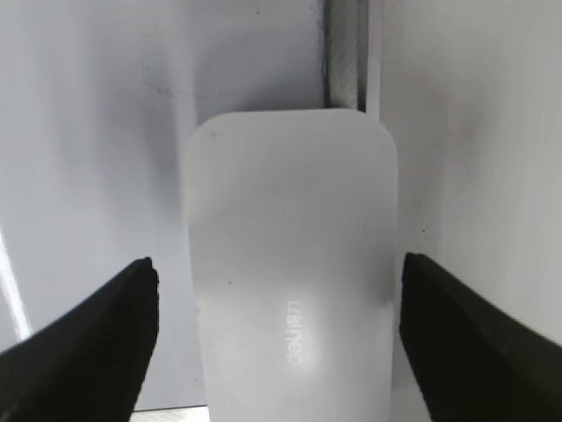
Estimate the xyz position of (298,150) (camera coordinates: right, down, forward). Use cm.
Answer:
(0.5, -1.4, 13.3)

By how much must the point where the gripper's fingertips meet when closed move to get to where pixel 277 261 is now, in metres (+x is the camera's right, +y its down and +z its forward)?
(-0.001, -0.004, 0.016)

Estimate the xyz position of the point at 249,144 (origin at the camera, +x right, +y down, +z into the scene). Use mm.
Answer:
(-10, -16, 134)

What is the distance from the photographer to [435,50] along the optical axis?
0.159 meters

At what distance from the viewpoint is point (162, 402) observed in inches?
7.63

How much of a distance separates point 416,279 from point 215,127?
0.074 metres

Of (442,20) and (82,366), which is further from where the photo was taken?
(442,20)

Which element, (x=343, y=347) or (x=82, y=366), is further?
(x=343, y=347)

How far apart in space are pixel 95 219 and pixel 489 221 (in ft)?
0.525

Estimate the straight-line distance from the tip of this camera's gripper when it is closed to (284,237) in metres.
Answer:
0.019

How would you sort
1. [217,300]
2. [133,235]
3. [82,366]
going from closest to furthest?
[82,366] < [217,300] < [133,235]

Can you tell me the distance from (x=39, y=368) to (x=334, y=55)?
12.4 cm

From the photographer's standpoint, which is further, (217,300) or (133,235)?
(133,235)

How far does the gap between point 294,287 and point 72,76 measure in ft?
0.347

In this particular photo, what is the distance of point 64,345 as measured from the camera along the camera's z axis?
7.8 centimetres

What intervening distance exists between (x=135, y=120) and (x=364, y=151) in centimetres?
8.4

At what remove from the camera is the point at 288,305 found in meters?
0.141

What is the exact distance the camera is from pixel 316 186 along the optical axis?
5.25 inches

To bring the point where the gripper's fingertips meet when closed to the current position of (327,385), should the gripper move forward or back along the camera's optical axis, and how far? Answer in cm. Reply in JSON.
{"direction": "forward", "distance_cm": 2.8}

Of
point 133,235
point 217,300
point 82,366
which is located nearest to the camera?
point 82,366

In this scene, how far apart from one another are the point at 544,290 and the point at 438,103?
10.1 cm

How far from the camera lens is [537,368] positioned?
6.8 cm

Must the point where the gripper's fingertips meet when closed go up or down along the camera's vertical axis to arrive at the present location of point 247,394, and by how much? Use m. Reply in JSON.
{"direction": "down", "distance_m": 0.043}

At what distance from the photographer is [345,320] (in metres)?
0.144

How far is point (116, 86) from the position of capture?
15.3cm

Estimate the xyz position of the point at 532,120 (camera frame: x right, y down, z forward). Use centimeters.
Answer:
(9.7, -2.9, 16.9)

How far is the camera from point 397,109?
165 mm
